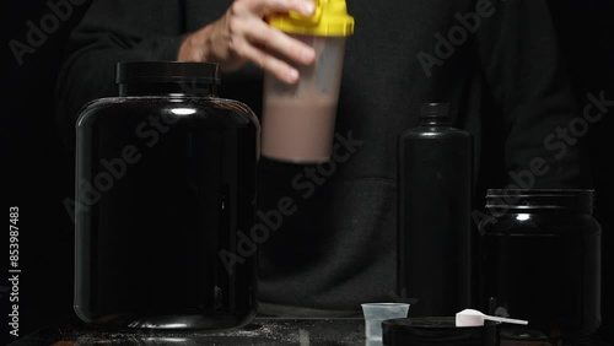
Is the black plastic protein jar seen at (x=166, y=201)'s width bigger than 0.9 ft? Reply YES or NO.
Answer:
NO.
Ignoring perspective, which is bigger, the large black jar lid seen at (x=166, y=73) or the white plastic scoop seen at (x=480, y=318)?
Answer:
The large black jar lid.
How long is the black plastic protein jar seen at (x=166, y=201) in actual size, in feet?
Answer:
1.0 ft.
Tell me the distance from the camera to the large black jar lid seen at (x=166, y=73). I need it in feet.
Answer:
5.7 ft.
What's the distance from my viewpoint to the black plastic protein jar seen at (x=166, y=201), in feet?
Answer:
5.7 ft.
